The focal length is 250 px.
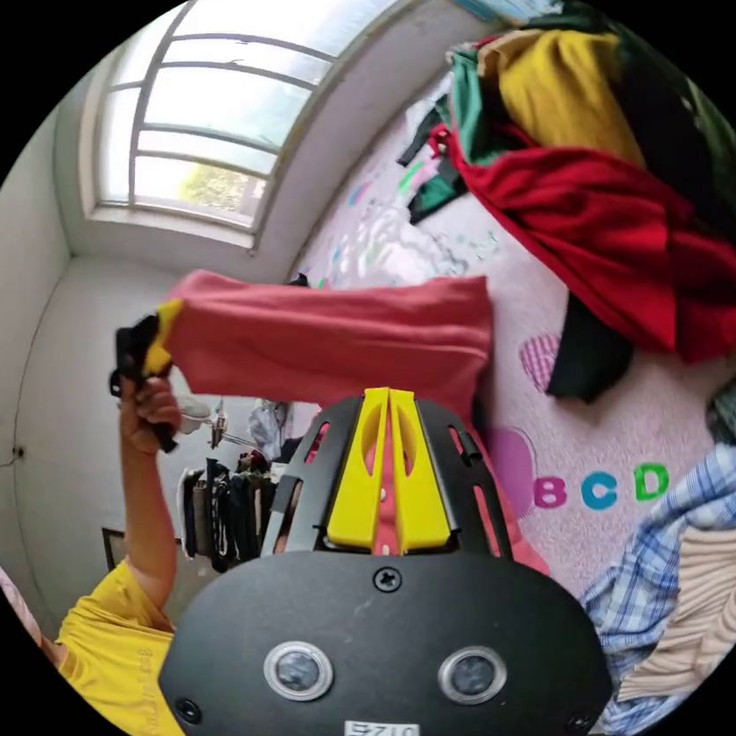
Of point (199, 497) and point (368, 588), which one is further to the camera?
point (199, 497)

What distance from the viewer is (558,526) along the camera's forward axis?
19.5 cm

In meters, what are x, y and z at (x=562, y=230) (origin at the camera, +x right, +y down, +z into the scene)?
(0.191, -0.143, 0.178)

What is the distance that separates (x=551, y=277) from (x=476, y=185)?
0.16 metres

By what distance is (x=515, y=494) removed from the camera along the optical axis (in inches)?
10.07

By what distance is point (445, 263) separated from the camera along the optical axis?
47.6 centimetres

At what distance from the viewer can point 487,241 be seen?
392 mm

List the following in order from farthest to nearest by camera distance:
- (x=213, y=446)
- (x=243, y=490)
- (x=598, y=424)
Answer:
(x=213, y=446)
(x=243, y=490)
(x=598, y=424)

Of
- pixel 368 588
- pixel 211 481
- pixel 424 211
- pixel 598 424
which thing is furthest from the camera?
pixel 211 481

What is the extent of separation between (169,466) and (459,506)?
2.32 meters

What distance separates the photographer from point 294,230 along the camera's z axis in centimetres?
183.7

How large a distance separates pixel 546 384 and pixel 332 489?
0.31 metres

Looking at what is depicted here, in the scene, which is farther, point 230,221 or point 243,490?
point 230,221

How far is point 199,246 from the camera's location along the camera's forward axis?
181.2 centimetres

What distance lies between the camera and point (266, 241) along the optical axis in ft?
6.25

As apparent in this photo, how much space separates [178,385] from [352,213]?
6.233 feet

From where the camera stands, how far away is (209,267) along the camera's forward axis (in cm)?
204.5

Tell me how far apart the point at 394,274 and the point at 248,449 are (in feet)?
6.09

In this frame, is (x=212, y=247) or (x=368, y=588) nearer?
(x=368, y=588)

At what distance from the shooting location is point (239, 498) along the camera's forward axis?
2.499 feet

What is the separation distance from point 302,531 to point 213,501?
122.5cm

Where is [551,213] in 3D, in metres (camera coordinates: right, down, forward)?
(0.183, -0.161, 0.180)

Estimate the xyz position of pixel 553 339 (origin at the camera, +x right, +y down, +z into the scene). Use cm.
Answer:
(24.1, -4.1, 26.5)
